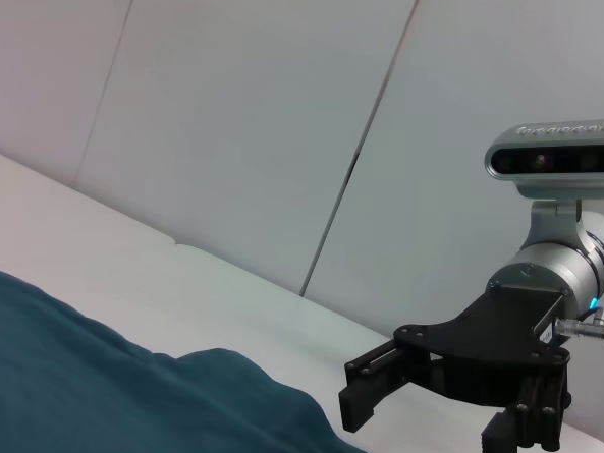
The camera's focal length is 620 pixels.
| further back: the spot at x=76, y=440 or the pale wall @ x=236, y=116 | pale wall @ x=236, y=116 |
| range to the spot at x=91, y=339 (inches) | 18.3 |
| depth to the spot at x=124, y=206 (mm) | 912 |
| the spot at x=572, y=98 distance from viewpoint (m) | 0.733 |
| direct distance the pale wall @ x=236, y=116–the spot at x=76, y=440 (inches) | 22.5 |
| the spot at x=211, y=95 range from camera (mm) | 861 |
